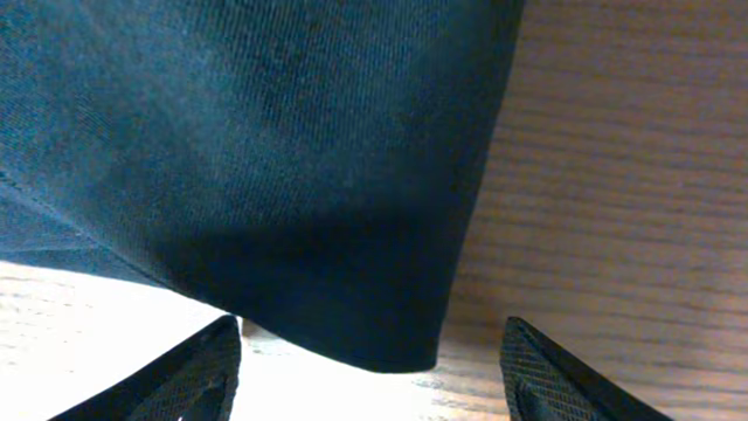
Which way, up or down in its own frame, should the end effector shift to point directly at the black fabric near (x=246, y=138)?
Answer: up
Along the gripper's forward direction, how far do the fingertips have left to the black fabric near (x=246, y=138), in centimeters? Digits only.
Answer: 1.2
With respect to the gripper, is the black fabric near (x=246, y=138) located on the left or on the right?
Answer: left
